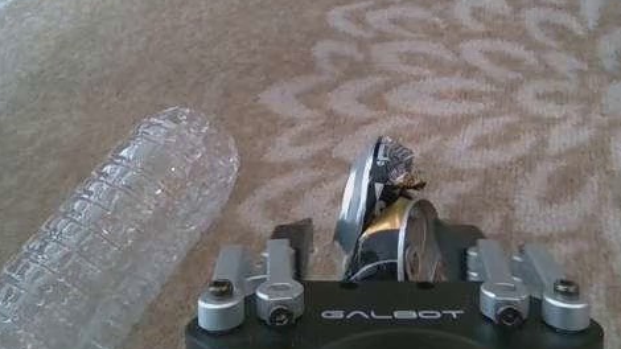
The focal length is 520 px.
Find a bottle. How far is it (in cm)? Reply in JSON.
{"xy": [25, 348], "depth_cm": 20.4}
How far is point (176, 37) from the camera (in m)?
0.45
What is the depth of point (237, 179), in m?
0.31
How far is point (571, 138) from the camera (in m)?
0.28
